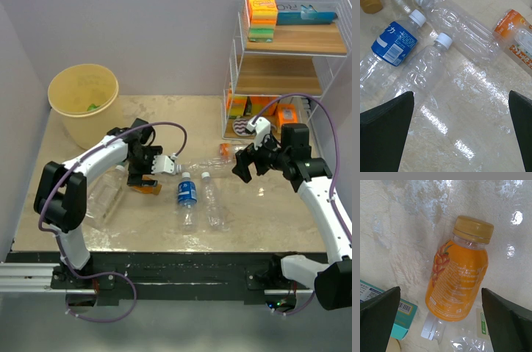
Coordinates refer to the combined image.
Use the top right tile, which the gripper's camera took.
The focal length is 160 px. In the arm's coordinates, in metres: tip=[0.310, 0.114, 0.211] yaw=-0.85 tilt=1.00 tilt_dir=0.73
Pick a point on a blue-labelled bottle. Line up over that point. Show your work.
Blue-labelled bottle: pixel (380, 58)
Going straight down, the gripper lands at: (462, 94)
Gap right in the picture ≈ -0.151 m
Gap up in the picture ≈ 0.066 m
Picture right, in the arm's axes = (cos(yaw), sin(yaw)) = (cos(-0.85), sin(-0.85)) = (0.660, -0.751)
Picture up, in the arm's axes = (-sin(yaw), cos(yaw)) = (0.751, 0.660)
Move = gap right × picture right + gap up × picture up = -0.151 × (0.660, -0.751) + 0.066 × (0.751, 0.660) = (-0.050, 0.157) m
Target = tip + move = (0.310, 0.114) + (-0.050, 0.157) = (0.260, 0.271) m
Length of the move = √((-0.050)² + 0.157²) = 0.165 m
Lined up to begin with (within 0.02 m)? 0.165 ≥ 0.02, so no
